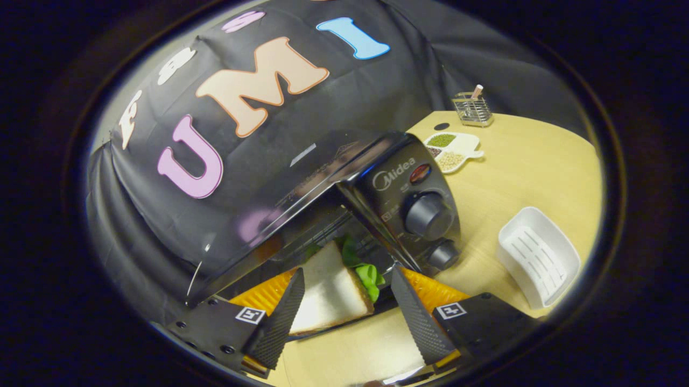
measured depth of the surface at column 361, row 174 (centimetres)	9.4
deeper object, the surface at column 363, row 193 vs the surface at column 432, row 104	surface at column 432, row 104
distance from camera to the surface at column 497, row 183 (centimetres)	21.4
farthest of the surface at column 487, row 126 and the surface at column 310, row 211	surface at column 487, row 126
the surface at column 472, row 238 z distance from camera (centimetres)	18.8
